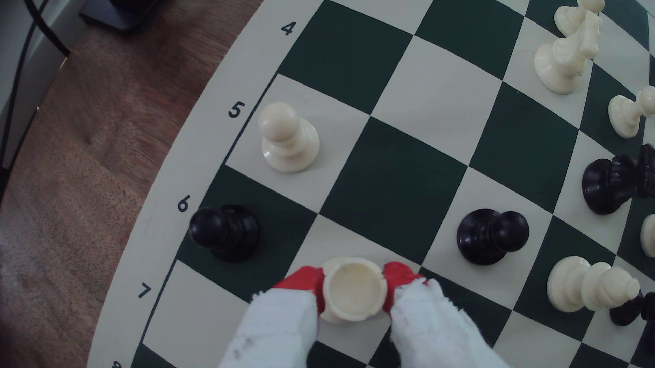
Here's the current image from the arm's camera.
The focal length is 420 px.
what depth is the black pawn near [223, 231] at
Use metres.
0.111 m
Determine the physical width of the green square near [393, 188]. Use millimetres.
37 mm
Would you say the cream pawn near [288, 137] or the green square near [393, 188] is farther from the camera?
the green square
